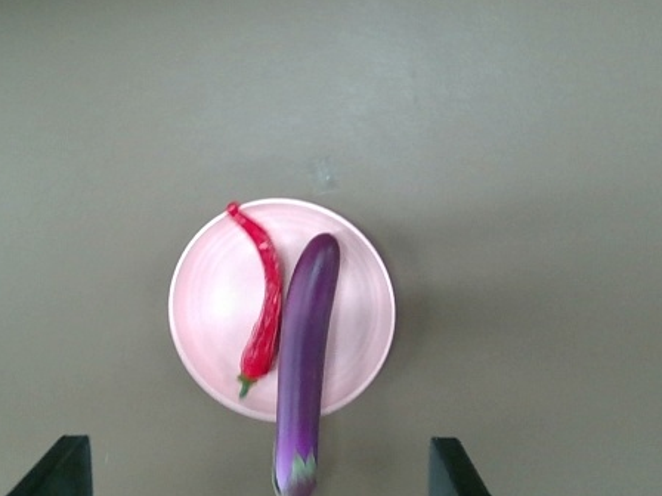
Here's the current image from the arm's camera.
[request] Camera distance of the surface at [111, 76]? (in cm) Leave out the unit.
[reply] 49.5
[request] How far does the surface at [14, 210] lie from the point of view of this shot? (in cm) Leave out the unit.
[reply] 51.8
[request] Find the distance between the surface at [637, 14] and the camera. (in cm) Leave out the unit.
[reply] 46.6
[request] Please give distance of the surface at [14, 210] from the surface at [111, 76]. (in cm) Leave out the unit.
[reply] 15.8
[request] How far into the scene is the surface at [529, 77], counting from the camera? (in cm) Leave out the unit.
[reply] 47.8
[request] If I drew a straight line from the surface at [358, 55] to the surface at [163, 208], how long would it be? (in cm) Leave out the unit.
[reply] 21.9
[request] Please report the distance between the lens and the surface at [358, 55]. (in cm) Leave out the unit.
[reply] 48.2
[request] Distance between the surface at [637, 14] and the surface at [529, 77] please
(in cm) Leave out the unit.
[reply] 9.5
